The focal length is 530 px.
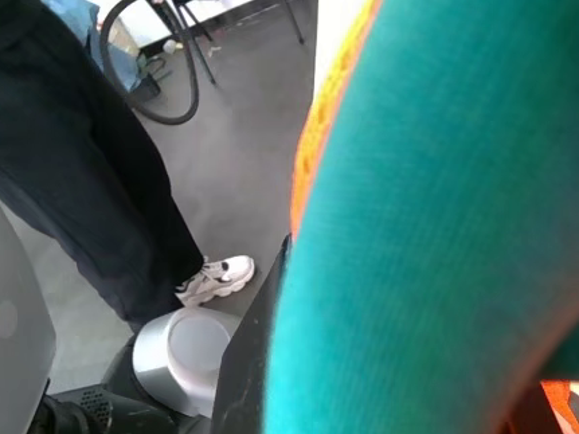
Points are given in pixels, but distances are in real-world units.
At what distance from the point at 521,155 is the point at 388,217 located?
0.013 m

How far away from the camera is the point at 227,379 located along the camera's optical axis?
2.69 inches

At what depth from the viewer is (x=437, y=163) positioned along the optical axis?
0.152ft

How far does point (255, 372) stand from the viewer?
6.3cm

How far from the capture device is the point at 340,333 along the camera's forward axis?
5.0 centimetres

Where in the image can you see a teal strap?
[493,172]

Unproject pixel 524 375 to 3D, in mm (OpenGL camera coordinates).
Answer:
(26, -17, -57)

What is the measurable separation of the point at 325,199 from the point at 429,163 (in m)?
0.010

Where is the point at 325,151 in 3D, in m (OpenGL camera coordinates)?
(0.004, 0.006, -0.051)

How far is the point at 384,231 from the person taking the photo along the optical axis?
4.8cm

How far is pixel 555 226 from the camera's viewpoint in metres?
0.049

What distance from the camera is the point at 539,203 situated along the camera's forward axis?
0.048 metres

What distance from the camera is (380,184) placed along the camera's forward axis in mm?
48

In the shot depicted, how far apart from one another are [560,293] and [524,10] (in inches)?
1.12
